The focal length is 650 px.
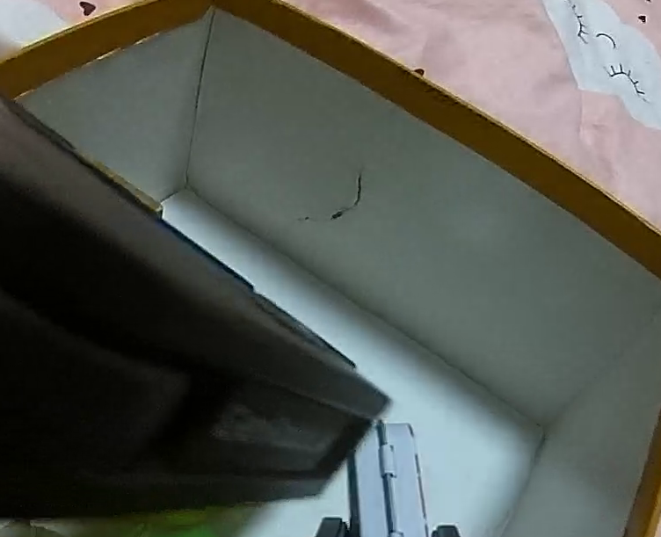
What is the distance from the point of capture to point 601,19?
0.606 metres

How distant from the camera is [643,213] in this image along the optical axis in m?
0.469

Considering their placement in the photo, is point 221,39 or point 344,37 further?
point 221,39

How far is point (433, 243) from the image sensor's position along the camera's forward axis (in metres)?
0.261

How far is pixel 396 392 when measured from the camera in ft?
0.882

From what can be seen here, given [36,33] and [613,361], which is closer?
[613,361]

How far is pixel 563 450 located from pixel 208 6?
22.3cm

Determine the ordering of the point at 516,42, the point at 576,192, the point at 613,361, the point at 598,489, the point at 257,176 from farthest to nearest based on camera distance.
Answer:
the point at 516,42
the point at 257,176
the point at 613,361
the point at 576,192
the point at 598,489

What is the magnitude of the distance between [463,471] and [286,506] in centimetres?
7.6

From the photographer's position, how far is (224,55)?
26.3 centimetres

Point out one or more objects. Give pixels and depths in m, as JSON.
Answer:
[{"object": "grey hinged case", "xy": [391, 536], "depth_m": 0.111}]

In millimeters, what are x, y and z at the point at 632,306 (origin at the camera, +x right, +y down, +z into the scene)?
(111, 11, 225)

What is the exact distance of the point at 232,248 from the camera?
29.8cm

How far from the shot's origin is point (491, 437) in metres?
0.266

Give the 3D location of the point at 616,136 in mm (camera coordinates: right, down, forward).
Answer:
(232, -117, 506)

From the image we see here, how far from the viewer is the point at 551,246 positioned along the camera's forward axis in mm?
233

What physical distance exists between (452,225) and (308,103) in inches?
2.92

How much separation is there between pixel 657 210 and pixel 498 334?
0.294m
